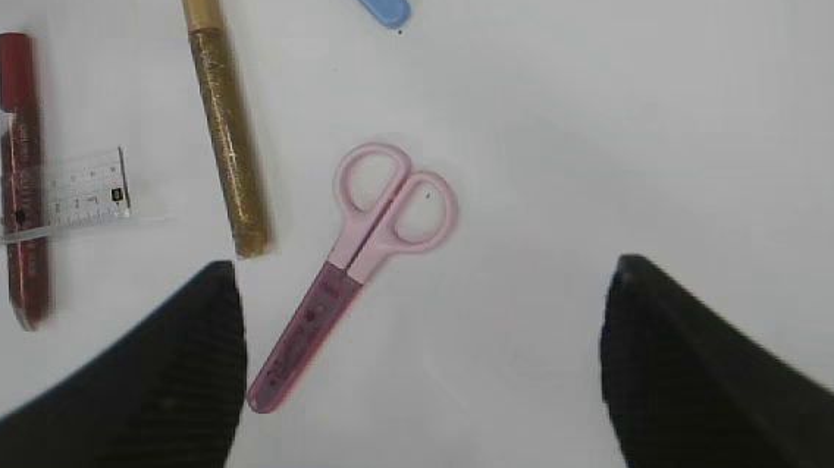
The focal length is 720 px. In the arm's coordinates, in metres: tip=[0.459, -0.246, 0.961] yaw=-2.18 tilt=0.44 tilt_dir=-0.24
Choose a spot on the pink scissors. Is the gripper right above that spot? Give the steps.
Pink scissors: at (369, 239)
Spot straight below the gripper: (481, 181)
Error right in the image ~ -0.045 m
Error up in the image ~ -0.024 m
Image right, in the arm's axes = (cos(yaw), sin(yaw)) = (cos(-2.18), sin(-2.18)) = (-0.572, -0.820)
Image up, in the arm's axes = (-sin(yaw), cos(yaw)) = (0.820, -0.572)
Move = error right * image right + error up * image up = -0.045 * (-0.572, -0.820) + (-0.024) * (0.820, -0.572) = (0.006, 0.051) m
New position = tip + move = (0.459, -0.246) + (0.006, 0.051) = (0.465, -0.195) m
Distance to move = sqrt(0.006**2 + 0.051**2) = 0.051 m
Lined up (within 0.02 m)? 0.051 >= 0.02, so no
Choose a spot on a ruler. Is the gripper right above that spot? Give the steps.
Ruler: at (85, 192)
Spot straight below the gripper: (481, 181)
Error right in the image ~ -0.161 m
Error up in the image ~ -0.005 m
Image right, in the arm's axes = (cos(yaw), sin(yaw)) = (cos(-2.18), sin(-2.18)) = (-0.572, -0.820)
Image up, in the arm's axes = (-sin(yaw), cos(yaw)) = (0.820, -0.572)
Move = error right * image right + error up * image up = -0.161 * (-0.572, -0.820) + (-0.005) * (0.820, -0.572) = (0.088, 0.135) m
New position = tip + move = (0.459, -0.246) + (0.088, 0.135) = (0.547, -0.111) m
Distance to move = sqrt(0.088**2 + 0.135**2) = 0.161 m
Lined up (within 0.02 m)? 0.161 >= 0.02, so no
